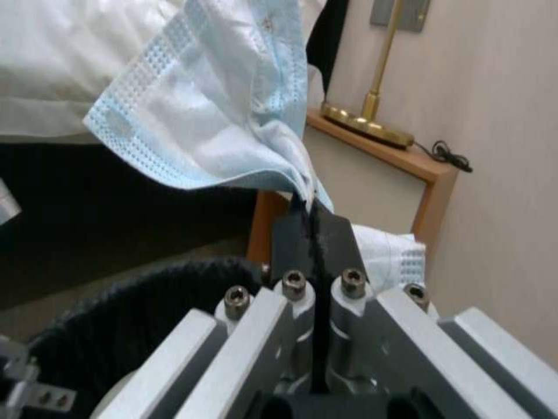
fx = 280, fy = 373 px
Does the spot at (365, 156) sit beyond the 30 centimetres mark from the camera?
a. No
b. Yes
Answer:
b
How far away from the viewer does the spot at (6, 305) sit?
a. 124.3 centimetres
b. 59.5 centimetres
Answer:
b
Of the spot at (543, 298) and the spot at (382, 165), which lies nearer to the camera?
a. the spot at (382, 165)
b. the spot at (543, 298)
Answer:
a
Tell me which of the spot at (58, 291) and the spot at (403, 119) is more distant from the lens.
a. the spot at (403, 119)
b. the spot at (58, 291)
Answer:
a
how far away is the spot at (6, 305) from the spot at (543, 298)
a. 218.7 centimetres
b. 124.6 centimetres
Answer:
b
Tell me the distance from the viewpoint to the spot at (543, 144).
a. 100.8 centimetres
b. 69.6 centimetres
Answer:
b
